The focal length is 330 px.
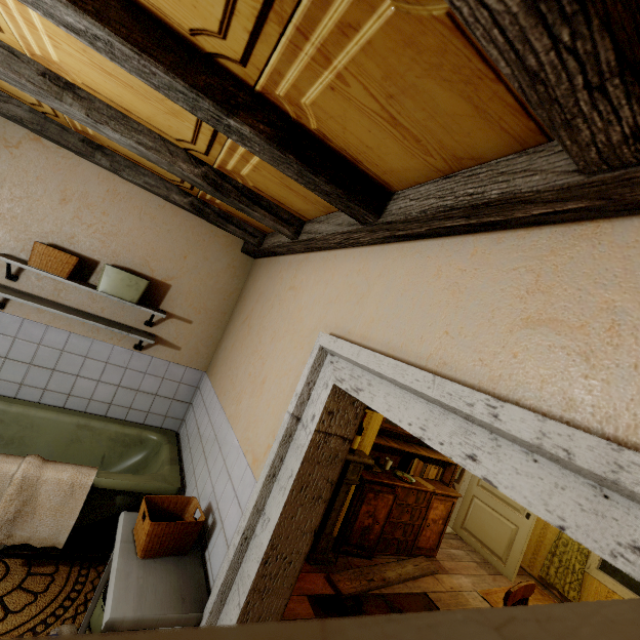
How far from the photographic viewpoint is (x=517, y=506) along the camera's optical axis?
5.13 m

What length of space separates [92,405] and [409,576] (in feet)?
13.2

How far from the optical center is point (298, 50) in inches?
32.1

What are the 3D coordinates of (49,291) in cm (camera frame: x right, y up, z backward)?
(-235, 25, -286)

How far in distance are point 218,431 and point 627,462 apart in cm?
240

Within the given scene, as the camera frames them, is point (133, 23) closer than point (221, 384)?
Yes

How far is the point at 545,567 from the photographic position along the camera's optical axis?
5.17 m

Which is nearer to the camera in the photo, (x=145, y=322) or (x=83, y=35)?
(x=83, y=35)

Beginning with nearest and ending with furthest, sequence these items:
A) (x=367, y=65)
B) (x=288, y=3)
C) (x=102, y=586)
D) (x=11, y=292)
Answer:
(x=288, y=3) → (x=367, y=65) → (x=102, y=586) → (x=11, y=292)

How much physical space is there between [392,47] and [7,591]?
3500mm

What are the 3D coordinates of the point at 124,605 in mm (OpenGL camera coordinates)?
(-852, -1246, -1442)

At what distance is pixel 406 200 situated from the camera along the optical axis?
120 centimetres

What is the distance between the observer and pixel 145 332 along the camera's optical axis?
3160 mm

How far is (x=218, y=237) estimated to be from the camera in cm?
341

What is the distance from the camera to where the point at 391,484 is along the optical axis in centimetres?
410

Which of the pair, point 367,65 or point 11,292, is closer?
point 367,65

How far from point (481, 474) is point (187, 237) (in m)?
3.25

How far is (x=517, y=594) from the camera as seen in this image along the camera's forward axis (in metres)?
2.48

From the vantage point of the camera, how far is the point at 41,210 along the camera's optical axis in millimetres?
2765

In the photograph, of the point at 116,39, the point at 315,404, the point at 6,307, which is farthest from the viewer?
the point at 6,307

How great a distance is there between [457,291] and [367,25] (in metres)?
0.74

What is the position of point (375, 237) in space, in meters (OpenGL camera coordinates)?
(0.26, 0.38, -1.50)

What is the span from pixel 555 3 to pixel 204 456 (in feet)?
9.36
